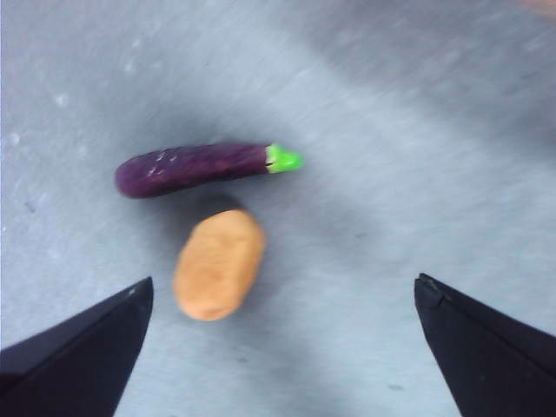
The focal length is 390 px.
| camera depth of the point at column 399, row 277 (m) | 0.332 |
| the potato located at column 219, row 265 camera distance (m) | 0.302 |
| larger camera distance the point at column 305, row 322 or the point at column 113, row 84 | point at column 113, row 84 |
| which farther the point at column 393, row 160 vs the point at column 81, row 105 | point at column 81, row 105 |
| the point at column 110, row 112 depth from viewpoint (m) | 0.427 |
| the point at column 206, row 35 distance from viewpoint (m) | 0.435 |
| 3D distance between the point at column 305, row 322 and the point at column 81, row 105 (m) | 0.335 |
